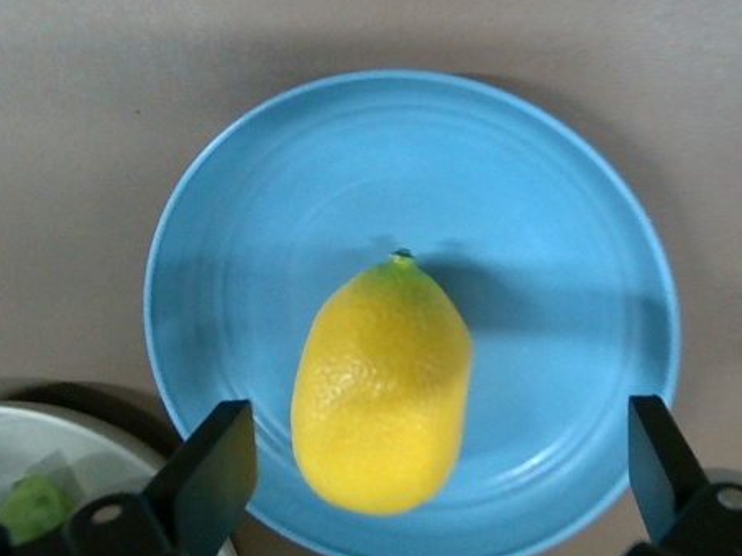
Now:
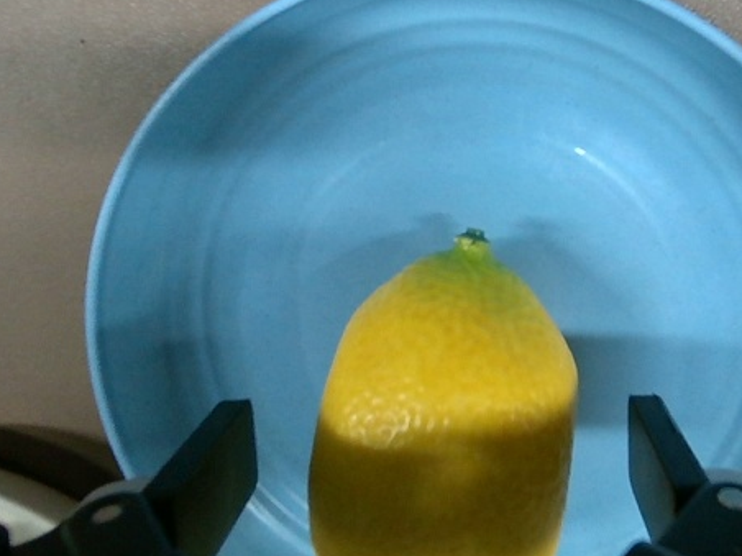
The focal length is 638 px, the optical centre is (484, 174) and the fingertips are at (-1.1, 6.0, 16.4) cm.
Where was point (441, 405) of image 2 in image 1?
[371, 360]
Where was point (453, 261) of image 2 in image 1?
[387, 271]
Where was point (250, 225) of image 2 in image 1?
[255, 242]
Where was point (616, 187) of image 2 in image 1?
[508, 217]
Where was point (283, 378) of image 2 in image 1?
[277, 346]
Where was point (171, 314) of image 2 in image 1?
[201, 304]
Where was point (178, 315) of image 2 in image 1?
[205, 305]
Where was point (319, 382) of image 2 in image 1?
[303, 351]
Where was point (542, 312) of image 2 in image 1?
[446, 304]
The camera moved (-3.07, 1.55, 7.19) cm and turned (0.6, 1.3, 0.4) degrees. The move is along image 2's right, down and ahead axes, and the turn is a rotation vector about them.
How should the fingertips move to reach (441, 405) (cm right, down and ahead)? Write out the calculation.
Same point in image 1: (371, 360)
Lens distortion: small
With the camera's turn undone = (371, 360) rotated by (-0.6, -1.3, -0.4) degrees = (357, 369)
Disparity in x = 357 - 441 = -84 px
Pixels from centre = 357 - 484 = -127 px
Depth = (focal length × move right - pixels from centre × move ahead) / disparity = (638 × (-3.07) - (-127) × 7.19) / (-84) = (-1958.66 - (-913.13)) / (-84) = -1045.53 / (-84) = 12.4 cm
Right of the camera = (x - centre x) × depth / focal length = (441 - 484) × 12.4 / 638 = -0.8 cm
Down from the camera = (y - centre y) × depth / focal length = (405 - 174) × 12.4 / 638 = 4.5 cm
Offset = (right, down, depth) - fingertips = (-0.8, 4.5, 12.4) - (-1.1, 6.0, 16.4) = (0.3, -1.5, -4.0) cm
Is that point where the fingertips would close? no
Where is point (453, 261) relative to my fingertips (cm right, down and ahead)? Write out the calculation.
Same point in image 1: (387, 271)
Lens distortion: small
With the camera's turn undone = (387, 271) rotated by (-0.6, -1.3, -0.4) degrees = (373, 279)
Disparity in x = 373 - 453 = -80 px
Pixels from centre = 373 - 484 = -111 px
Depth = (focal length × move right - pixels from centre × move ahead) / disparity = (638 × (-3.07) - (-111) × 7.19) / (-80) = (-1958.66 - (-798.09)) / (-80) = -1160.57 / (-80) = 14.5 cm
Right of the camera = (x - centre x) × depth / focal length = (453 - 484) × 14.5 / 638 = -0.7 cm
Down from the camera = (y - centre y) × depth / focal length = (261 - 174) × 14.5 / 638 = 2.0 cm
Offset = (right, down, depth) - fingertips = (-0.7, 2.0, 14.5) - (-1.1, 6.0, 16.4) = (0.4, -4.0, -1.9) cm
Is that point where the fingertips would close? no
